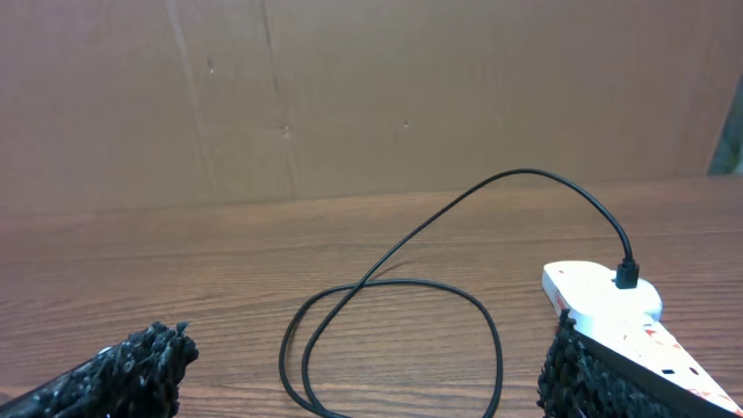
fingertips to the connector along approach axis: 16.7cm.
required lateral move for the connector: Right.
